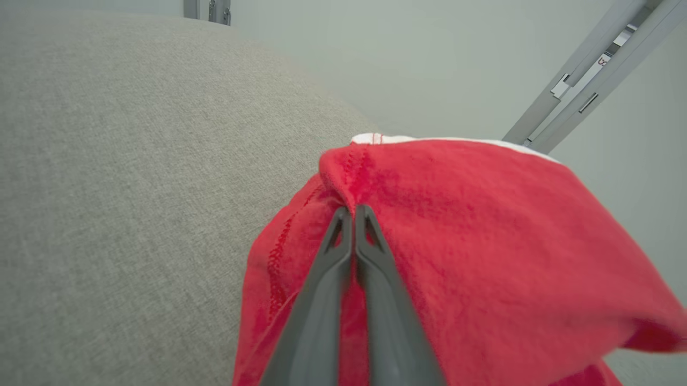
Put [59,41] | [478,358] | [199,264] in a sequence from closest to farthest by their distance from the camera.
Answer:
[478,358] → [199,264] → [59,41]

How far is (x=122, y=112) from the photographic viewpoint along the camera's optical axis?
195mm

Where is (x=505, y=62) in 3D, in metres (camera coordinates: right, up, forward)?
(0.299, 0.242, 0.485)

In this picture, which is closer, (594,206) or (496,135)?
(594,206)

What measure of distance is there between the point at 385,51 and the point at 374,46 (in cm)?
3.2

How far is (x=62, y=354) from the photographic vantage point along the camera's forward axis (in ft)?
0.321

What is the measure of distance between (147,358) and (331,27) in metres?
0.780

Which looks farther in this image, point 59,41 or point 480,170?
point 59,41

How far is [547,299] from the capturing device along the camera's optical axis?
81 mm

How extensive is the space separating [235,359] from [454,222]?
108 mm

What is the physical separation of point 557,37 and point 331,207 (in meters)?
0.548

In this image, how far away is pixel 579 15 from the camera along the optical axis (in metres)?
0.399

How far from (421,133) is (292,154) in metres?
0.476

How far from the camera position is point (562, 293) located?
82mm

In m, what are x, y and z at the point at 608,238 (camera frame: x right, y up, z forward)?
(0.096, -0.016, 0.093)

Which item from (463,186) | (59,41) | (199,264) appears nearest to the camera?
(463,186)

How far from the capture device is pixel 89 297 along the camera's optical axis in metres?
0.114

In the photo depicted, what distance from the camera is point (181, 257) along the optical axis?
138 mm

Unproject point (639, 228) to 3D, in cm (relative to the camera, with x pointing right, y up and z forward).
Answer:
(49.3, -6.0, 42.2)

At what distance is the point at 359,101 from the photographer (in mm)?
717

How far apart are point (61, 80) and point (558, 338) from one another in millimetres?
344

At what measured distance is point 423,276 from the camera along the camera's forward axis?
89 millimetres

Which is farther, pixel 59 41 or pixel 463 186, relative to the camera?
pixel 59 41
